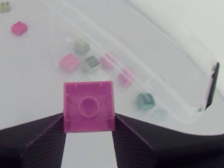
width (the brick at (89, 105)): 3.0 centimetres
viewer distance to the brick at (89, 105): 9.6 centimetres
